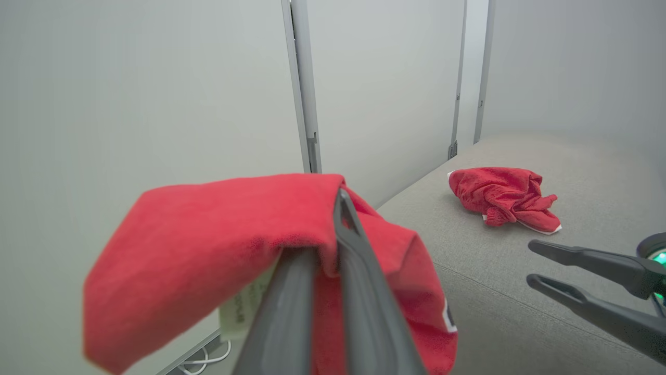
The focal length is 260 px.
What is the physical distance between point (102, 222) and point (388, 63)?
95.1 centimetres

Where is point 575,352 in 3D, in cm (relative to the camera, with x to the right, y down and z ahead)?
(31.6, 22.7, 30.9)

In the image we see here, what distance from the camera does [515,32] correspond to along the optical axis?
1156 mm

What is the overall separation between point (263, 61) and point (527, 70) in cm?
124.7

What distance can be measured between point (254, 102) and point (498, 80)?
1.283 metres

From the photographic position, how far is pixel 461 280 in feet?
1.378

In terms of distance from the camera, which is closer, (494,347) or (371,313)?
(371,313)

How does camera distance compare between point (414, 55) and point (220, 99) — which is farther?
point (414, 55)

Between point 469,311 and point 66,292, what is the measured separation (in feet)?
2.272

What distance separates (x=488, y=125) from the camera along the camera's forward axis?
1.401 metres

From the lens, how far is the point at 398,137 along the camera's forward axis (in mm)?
1111

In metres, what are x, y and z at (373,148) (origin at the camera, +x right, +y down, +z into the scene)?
(0.159, -0.118, 1.001)

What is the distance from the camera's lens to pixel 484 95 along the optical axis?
4.487 ft

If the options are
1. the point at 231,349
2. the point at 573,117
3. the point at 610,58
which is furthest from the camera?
the point at 573,117

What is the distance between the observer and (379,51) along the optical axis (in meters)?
0.892

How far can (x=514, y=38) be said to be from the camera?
1.170 meters

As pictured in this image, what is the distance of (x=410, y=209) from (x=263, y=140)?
39.9 cm

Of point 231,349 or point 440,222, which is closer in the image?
point 440,222

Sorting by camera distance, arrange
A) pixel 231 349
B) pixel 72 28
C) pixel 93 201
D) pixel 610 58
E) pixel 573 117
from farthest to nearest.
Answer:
pixel 573 117 → pixel 610 58 → pixel 231 349 → pixel 93 201 → pixel 72 28

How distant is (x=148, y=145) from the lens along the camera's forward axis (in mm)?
472

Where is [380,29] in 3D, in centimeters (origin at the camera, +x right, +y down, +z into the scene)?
(16.4, -51.4, 86.8)

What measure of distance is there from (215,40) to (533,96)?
1380 mm

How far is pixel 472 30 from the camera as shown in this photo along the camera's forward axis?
1.310m
